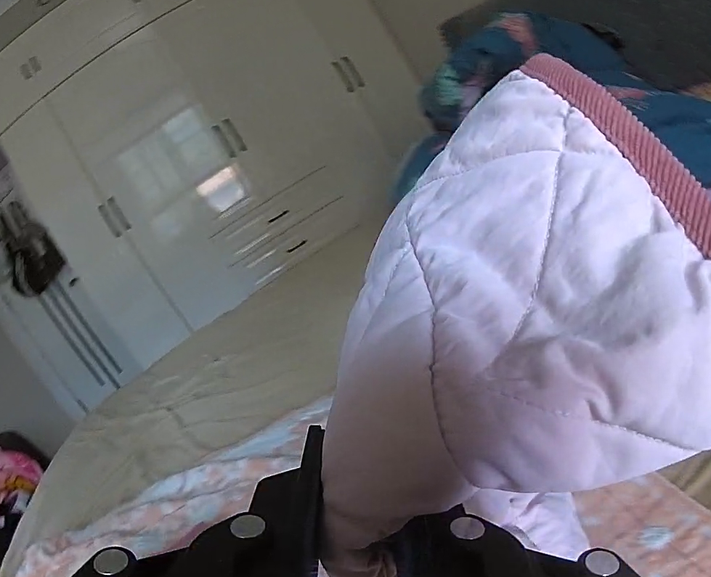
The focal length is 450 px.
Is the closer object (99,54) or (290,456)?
(290,456)

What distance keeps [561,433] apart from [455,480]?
0.022 metres

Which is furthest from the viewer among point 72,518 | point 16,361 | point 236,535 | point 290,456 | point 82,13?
point 16,361

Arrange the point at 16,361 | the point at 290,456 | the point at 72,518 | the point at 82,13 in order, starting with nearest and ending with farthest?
the point at 290,456 < the point at 72,518 < the point at 82,13 < the point at 16,361

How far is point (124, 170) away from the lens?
2.246 meters

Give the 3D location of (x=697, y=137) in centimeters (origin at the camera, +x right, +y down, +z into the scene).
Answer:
(45.3, -21.6, 44.1)

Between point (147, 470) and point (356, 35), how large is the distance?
256.8 centimetres

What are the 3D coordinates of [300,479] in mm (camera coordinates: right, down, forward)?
(-12, 40, 88)

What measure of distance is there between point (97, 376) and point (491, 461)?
3.527m

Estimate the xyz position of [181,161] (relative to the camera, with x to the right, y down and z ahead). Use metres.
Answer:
(-0.983, -0.738, 2.332)

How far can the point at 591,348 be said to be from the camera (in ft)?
0.236

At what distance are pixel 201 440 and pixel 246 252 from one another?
72.18 inches

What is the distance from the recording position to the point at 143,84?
2166 mm

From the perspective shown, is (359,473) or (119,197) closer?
(359,473)

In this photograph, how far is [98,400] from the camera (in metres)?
2.980

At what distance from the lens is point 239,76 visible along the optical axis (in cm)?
231.0

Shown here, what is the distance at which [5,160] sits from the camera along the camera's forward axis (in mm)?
2326

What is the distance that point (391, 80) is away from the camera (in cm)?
254.2

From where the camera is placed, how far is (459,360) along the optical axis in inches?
3.11

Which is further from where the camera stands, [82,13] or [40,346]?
[40,346]

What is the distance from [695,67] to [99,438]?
1990 mm

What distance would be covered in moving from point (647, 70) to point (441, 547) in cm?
127.5

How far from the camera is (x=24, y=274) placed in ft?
8.352
